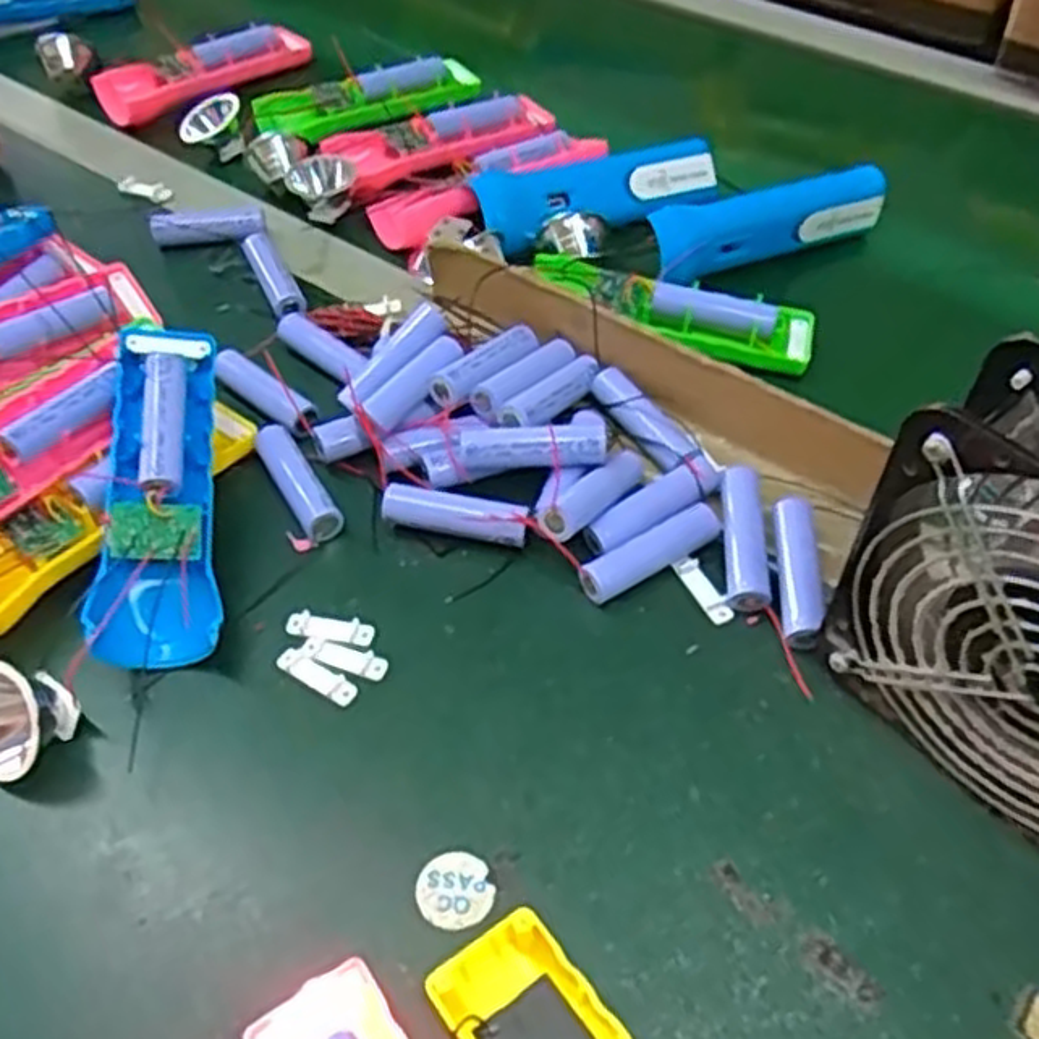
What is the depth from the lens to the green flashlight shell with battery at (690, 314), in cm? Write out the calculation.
Edges: (537, 272), (815, 336)
Actual size parallel to the image plane ≈ 15.4 cm
Apparent size = √((815 − 537)² + (336 − 272)²) = 285 px
Focal length ≈ 1020 px
Distance = focal length × actual size / apparent size = 1020 × 15.4 / 285 = 55.1 cm
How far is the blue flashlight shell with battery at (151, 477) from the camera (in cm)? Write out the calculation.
Edges: (153, 328), (151, 670)
Actual size parallel to the image plane ≈ 14.8 cm
Apparent size = √((153 − 151)² + (670 − 328)²) = 342 px
Distance = focal length × actual size / apparent size = 1020 × 14.8 / 342 = 44.1 cm
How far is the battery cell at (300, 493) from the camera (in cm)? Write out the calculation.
Edges: (260, 429), (332, 540)
Actual size parallel to the image plane ≈ 6.2 cm
Apparent size = √((332 − 260)² + (540 − 429)²) = 132 px
Distance = focal length × actual size / apparent size = 1020 × 6.2 / 132 = 47.9 cm
